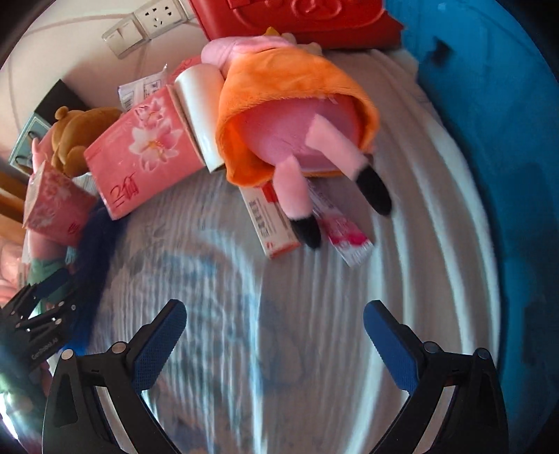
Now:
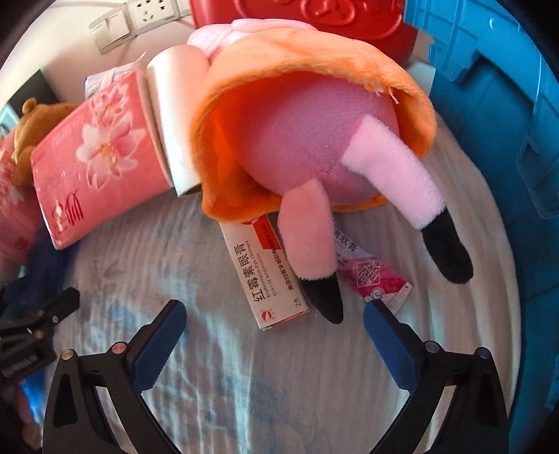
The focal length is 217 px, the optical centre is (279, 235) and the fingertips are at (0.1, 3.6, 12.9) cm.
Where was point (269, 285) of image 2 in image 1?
[272, 226]
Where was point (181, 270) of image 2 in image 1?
[213, 223]
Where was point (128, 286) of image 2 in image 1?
[173, 240]
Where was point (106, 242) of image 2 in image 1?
[154, 210]
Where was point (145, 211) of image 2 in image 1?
[185, 184]
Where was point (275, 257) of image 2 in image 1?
[275, 207]
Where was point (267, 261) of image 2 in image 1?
[270, 210]
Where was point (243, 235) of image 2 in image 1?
[255, 194]
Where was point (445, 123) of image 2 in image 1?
[428, 98]
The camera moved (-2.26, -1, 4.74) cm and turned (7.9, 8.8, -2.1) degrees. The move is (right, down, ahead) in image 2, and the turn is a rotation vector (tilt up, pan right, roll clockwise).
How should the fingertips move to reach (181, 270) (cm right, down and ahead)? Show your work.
In image 1: (213, 223)
Lens distortion: too large to triangulate
Estimated depth ≈ 11.7 cm
Right of the camera ≈ -5.8 cm
Down from the camera ≈ 2.1 cm
From the fingertips = (right, down, depth) - fingertips = (-5.8, 2.1, 11.7) - (0.1, 3.6, 12.9) = (-5.9, -1.5, -1.2) cm
Between the fingers? no
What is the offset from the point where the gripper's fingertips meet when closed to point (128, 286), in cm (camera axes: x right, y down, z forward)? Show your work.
In image 1: (173, 240)
Lens distortion: too large to triangulate
Estimated depth ≈ 11.5 cm
Right of the camera ≈ -10.0 cm
Down from the camera ≈ 3.4 cm
From the fingertips = (right, down, depth) - fingertips = (-10.0, 3.4, 11.5) - (0.1, 3.6, 12.9) = (-10.1, -0.2, -1.4) cm
Between the fingers? no
